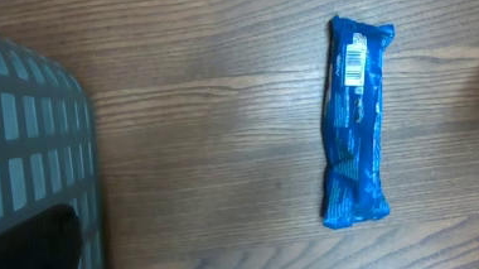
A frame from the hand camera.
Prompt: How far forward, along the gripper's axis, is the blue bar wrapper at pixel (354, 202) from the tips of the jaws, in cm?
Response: about 21.2 centimeters

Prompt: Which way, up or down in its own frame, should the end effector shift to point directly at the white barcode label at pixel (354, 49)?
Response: down

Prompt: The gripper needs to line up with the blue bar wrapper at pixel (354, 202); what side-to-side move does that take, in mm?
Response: 58 millimeters to the right

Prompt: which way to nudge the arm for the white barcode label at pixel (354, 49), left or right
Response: right

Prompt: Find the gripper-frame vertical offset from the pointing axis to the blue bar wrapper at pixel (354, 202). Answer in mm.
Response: 185 millimeters down

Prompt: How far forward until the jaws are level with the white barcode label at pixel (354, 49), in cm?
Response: about 27.5 centimeters

